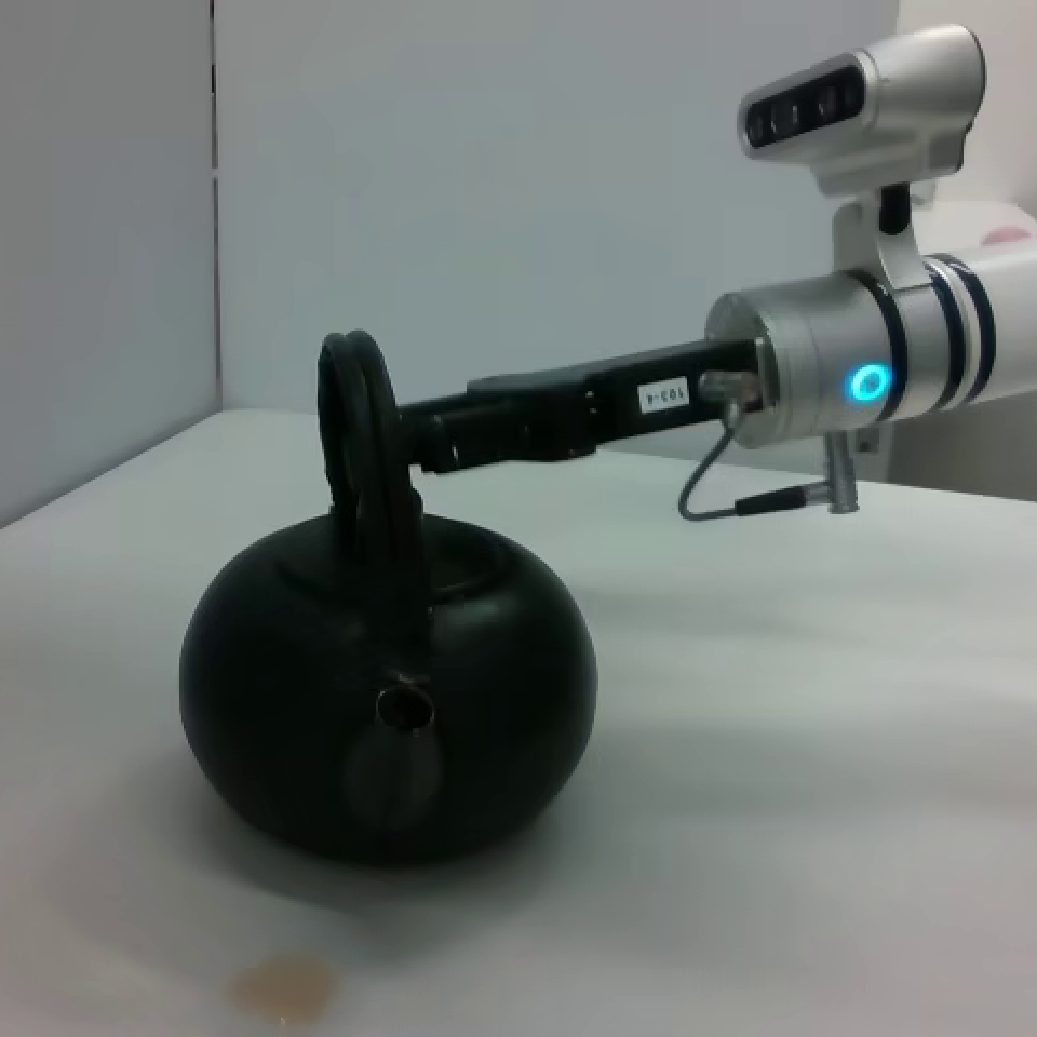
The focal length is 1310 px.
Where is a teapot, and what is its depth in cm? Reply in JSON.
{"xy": [389, 714], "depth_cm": 37.0}
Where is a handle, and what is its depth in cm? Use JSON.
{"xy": [359, 431], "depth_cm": 36.8}
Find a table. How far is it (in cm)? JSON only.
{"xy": [828, 819], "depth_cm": 43.9}
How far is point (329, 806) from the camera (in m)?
0.383
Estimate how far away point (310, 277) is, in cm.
86.5
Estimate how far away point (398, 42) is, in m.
0.795
